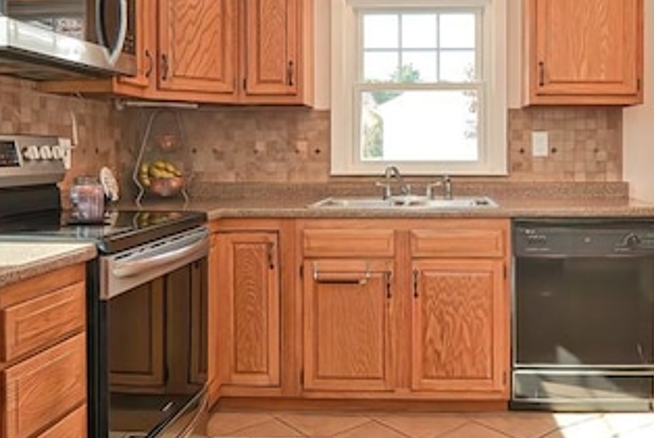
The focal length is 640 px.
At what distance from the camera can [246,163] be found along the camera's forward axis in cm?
346

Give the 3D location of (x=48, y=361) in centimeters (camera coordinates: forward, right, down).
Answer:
(173, -67, 34)

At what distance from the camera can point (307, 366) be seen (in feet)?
9.49

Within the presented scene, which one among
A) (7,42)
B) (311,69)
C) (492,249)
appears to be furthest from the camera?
(311,69)

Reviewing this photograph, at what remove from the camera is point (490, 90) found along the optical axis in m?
3.22

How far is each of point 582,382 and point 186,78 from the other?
7.29 feet

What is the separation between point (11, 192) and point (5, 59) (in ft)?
1.76

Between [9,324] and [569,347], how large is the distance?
6.90 ft

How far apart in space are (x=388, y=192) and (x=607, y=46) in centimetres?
128

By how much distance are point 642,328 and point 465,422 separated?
2.83 ft

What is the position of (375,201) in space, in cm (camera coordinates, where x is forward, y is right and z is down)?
(323, 26, -10)

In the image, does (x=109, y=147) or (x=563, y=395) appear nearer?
(x=563, y=395)

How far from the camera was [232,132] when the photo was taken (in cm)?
345

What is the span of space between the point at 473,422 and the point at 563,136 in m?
1.50

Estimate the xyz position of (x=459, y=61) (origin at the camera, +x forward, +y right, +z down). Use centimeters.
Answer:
(327, 71, -84)

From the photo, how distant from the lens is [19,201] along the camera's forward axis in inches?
98.7

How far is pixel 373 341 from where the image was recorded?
2831mm

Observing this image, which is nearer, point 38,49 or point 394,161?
point 38,49

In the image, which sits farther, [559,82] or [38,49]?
[559,82]

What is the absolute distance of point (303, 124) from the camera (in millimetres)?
3403

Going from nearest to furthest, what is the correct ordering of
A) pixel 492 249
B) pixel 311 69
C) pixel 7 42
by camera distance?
pixel 7 42, pixel 492 249, pixel 311 69

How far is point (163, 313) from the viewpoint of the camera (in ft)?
7.32

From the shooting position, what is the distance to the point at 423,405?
9.43 ft
